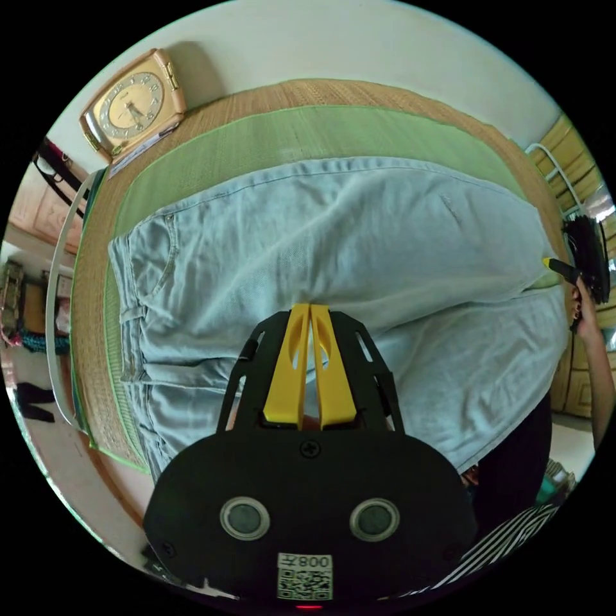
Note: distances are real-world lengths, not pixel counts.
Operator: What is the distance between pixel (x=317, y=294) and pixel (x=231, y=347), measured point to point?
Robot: 132 mm
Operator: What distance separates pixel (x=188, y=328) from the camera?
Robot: 226 mm
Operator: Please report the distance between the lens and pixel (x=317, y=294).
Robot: 227 mm
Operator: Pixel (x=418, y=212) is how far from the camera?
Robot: 241 mm
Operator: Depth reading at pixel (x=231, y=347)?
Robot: 221 mm
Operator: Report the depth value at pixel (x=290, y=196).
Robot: 245 mm
